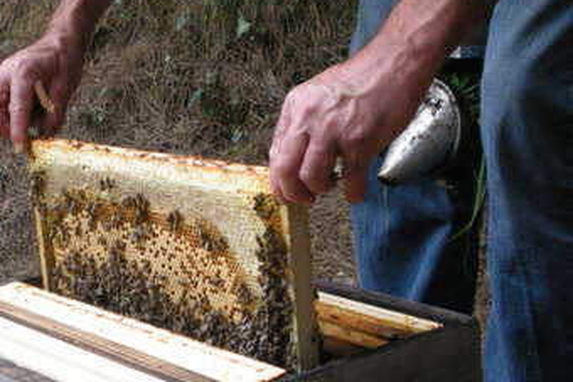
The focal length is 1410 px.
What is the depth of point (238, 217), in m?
1.425
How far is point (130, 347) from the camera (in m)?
1.452
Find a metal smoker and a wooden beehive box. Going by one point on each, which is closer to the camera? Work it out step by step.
Metal smoker: at (425, 138), depth: about 172.5 cm
Wooden beehive box: at (166, 381), depth: about 136.1 cm
Compare the depths: 136.1 < 172.5
Closer to the camera: wooden beehive box
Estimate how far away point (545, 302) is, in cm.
160.7
